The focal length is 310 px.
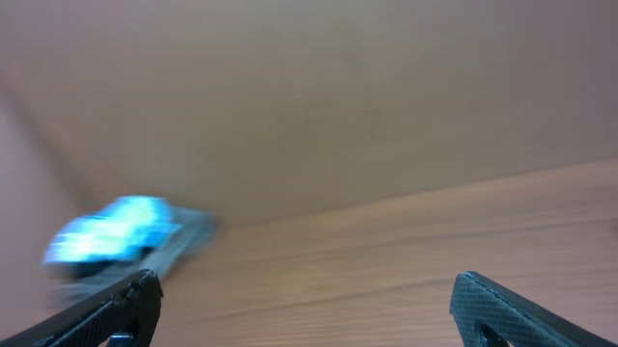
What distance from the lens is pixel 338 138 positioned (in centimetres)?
62.6

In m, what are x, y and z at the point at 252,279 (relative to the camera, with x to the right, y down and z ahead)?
(-0.094, 0.187, 0.547)

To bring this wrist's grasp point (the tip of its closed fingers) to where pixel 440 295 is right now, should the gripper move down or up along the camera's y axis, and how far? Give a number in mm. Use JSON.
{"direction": "down", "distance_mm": 109}

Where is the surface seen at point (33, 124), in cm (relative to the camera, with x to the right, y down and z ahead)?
(-77.3, -13.4, 87.8)

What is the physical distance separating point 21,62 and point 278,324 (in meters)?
0.920

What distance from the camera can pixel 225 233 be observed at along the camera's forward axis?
0.792 meters

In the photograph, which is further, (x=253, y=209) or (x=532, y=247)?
(x=253, y=209)

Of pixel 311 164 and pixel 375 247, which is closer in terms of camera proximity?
pixel 375 247

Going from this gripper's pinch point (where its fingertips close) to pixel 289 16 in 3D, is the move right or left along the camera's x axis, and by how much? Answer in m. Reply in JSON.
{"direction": "left", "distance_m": 0.030}

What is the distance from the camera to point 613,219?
1.227 feet

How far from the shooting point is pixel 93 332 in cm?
6.6

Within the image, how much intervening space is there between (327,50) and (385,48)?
0.102 m

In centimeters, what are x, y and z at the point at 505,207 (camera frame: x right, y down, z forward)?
(30.2, 5.4, 47.1)

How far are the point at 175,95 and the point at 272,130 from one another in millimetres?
241

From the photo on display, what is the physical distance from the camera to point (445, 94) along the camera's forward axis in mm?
537

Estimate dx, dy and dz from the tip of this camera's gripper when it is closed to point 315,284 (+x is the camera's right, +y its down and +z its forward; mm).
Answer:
(14, 134, 373)

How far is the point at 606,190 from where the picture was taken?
42.6 centimetres

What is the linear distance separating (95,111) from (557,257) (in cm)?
96.6

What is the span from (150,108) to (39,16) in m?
0.323

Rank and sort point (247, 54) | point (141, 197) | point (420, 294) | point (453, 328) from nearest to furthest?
point (453, 328) < point (420, 294) < point (247, 54) < point (141, 197)

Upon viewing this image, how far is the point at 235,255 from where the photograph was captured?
0.658 metres

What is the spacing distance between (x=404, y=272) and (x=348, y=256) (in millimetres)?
105

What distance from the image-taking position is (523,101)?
50.4cm

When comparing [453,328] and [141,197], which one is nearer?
[453,328]

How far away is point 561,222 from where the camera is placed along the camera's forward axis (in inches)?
15.73

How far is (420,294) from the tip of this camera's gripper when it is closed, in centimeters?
33.2

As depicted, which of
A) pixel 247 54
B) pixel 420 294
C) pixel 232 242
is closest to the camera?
pixel 420 294
